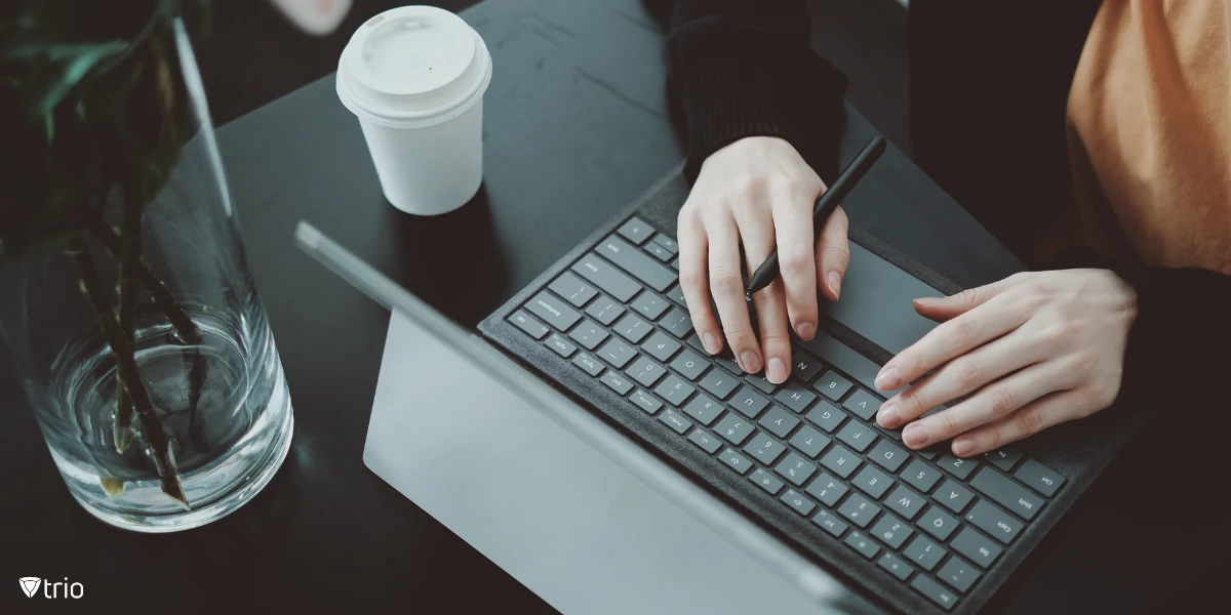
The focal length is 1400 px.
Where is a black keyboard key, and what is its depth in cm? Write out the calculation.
Pixel: (636, 263)
Edges: (599, 242), (672, 283)
Size in the image = √((672 − 599)² + (283 − 242)²) = 84 px
Real size ≈ 4.3 cm
Depth = focal length × real size ÷ size in the image = 1400 × 4.3 ÷ 84 = 71.7 cm
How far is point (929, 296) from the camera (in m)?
0.712
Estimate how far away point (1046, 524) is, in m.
0.627
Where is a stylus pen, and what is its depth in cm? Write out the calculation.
Pixel: (824, 207)
Edges: (747, 295), (884, 137)
Size in the image = √((884 − 747)² + (295 − 137)²) = 209 px
Real size ≈ 10.9 cm
Depth = focal length × real size ÷ size in the image = 1400 × 10.9 ÷ 209 = 73.0 cm
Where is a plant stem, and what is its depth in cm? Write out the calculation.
Pixel: (129, 371)
Edges: (75, 239), (184, 504)
Size in the image = √((184 − 75)² + (504 − 239)²) = 287 px
Real size ≈ 11.6 cm
Depth = focal length × real size ÷ size in the image = 1400 × 11.6 ÷ 287 = 56.6 cm
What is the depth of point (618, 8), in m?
0.878
